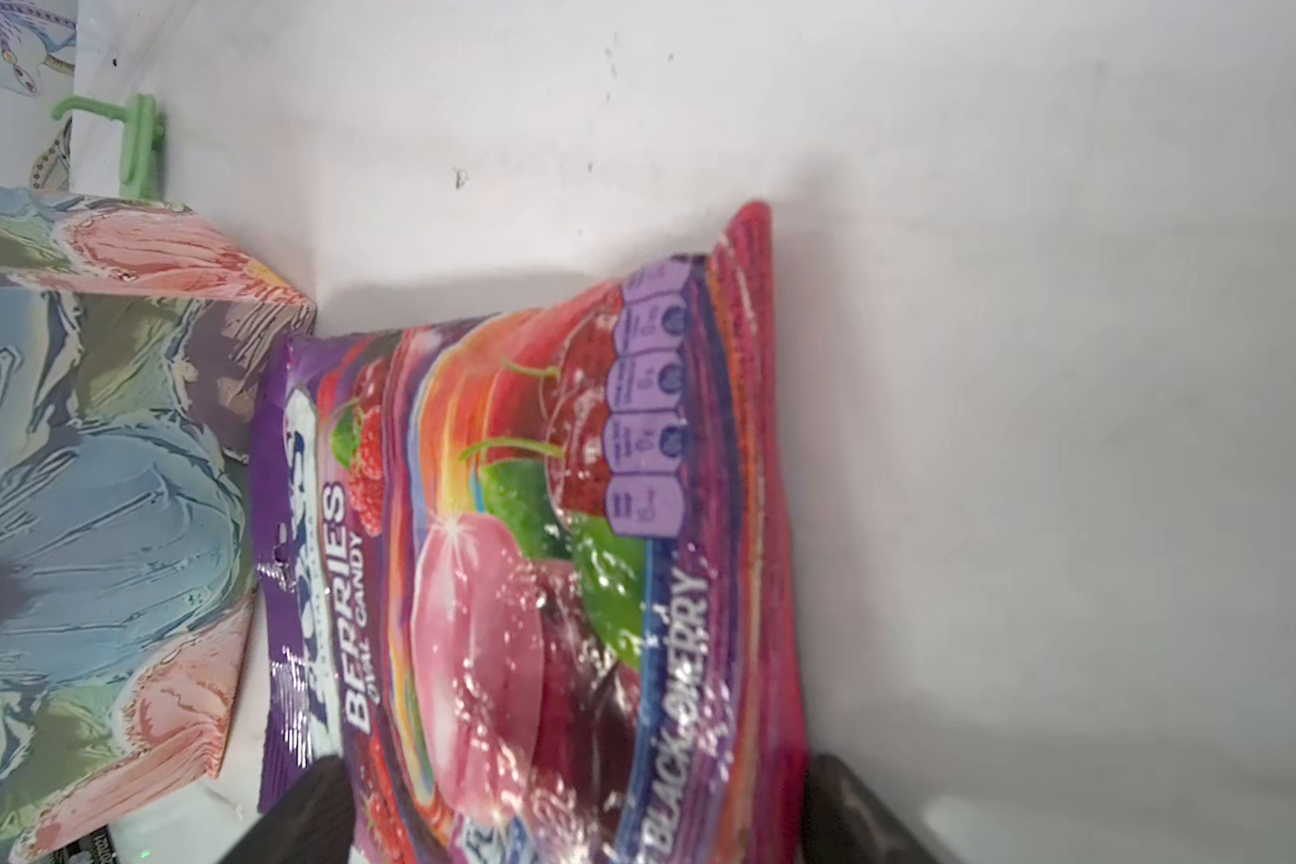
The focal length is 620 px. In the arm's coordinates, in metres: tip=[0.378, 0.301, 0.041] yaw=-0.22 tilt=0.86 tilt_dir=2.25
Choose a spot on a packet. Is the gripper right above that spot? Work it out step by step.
Packet: at (517, 503)
Going straight down, the gripper lands at: (565, 790)
Offset right in the picture: about -0.007 m
Offset up in the picture: about 0.040 m
Picture right, in the arm's axes = (cos(yaw), sin(yaw)) = (cos(-0.22), sin(-0.22)) = (0.976, -0.218)
Picture up, in the arm's axes = (-sin(yaw), cos(yaw)) = (0.218, 0.976)
Move = offset right * picture right + offset up * picture up = -0.007 * (0.976, -0.218) + 0.040 * (0.218, 0.976) = (0.002, 0.041) m
New position = tip + move = (0.378, 0.301) + (0.002, 0.041) = (0.380, 0.342) m
Length of the move = sqrt(0.002^2 + 0.041^2) = 0.041 m
Lined up (within 0.02 m)? 0.041 >= 0.02, so no
